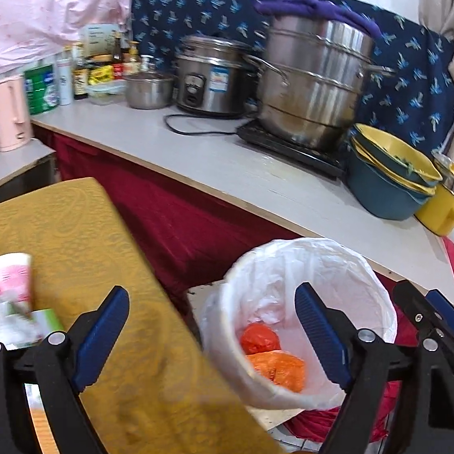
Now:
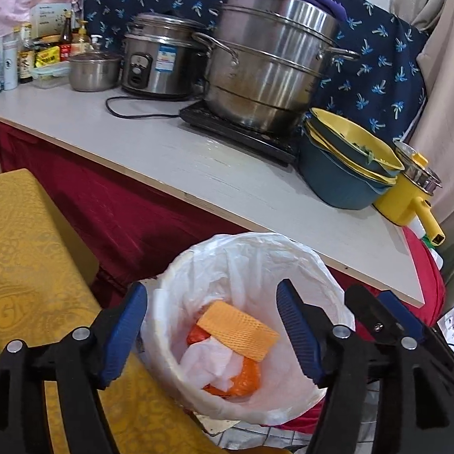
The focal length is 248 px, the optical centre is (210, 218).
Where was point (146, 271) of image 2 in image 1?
[200, 279]
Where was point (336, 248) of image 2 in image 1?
[381, 255]
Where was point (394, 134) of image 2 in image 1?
[433, 146]
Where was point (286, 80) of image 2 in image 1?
[332, 99]
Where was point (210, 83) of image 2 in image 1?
[263, 103]
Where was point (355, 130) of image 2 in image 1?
[397, 144]
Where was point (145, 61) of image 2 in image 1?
[200, 81]
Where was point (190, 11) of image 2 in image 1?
[235, 32]
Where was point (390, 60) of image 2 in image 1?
[424, 73]
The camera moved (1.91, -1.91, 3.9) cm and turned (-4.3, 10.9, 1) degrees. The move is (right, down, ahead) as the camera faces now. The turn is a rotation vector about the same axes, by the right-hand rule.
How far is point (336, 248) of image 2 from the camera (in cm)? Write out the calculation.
Match in image 1: (381, 255)
Lens distortion: too large to triangulate
Estimated depth ≈ 36.7 cm
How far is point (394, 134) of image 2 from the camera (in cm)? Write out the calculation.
Match in image 1: (433, 146)
Lens distortion: too large to triangulate
Estimated depth ≈ 56.2 cm
